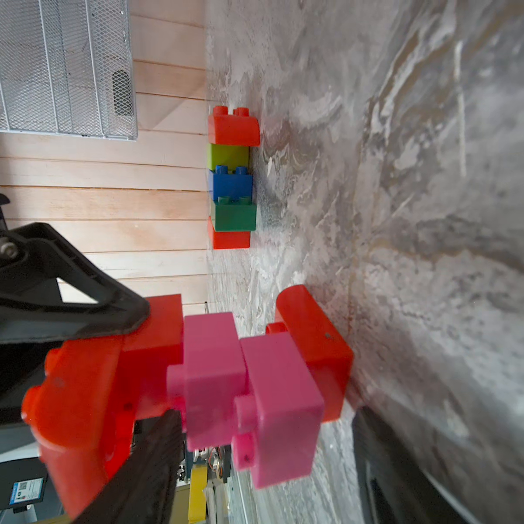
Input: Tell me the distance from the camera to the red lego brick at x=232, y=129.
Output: approx. 20.8cm
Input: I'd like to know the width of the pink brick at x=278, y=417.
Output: approx. 2.5cm
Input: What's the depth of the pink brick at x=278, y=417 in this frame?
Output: approx. 8.2cm
